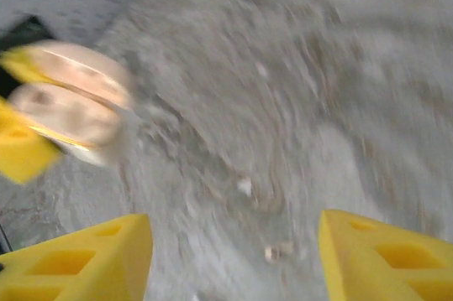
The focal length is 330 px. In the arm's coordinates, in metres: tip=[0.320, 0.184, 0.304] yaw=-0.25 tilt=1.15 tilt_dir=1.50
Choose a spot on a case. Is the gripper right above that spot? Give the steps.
Case: pixel (71, 107)
Spot straight below the gripper: below the picture
Gap right in the picture ≈ -0.075 m
Gap up in the picture ≈ 0.058 m
Picture right, in the arm's axes = (cos(yaw), sin(yaw)) = (cos(-0.25), sin(-0.25)) = (0.969, -0.247)
Picture up, in the arm's axes = (-sin(yaw), cos(yaw)) = (0.247, 0.969)
Move = gap right × picture right + gap up × picture up = -0.075 × (0.969, -0.247) + 0.058 × (0.247, 0.969) = (-0.058, 0.075) m
New position = tip + move = (0.320, 0.184) + (-0.058, 0.075) = (0.262, 0.259) m
Length of the move = √((-0.058)² + 0.075²) = 0.095 m
Lined up (within 0.02 m)? 0.095 ≥ 0.02, so no
